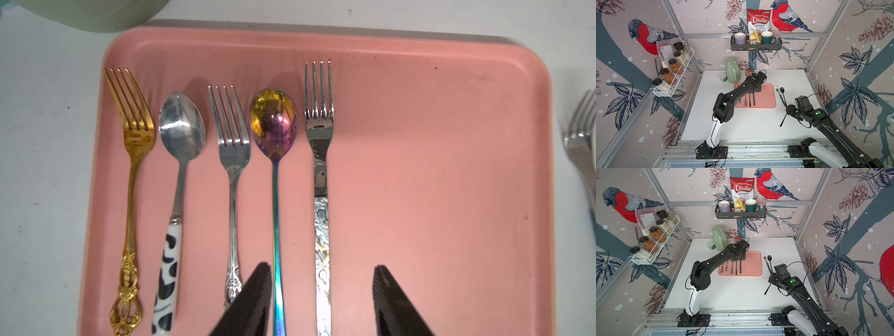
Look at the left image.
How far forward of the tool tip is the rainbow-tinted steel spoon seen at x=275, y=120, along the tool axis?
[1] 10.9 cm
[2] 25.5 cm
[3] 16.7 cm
[1]
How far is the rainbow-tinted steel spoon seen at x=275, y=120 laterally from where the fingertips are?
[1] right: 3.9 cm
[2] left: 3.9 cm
[2]
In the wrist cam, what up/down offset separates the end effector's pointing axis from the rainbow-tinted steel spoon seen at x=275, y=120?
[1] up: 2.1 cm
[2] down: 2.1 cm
[1]
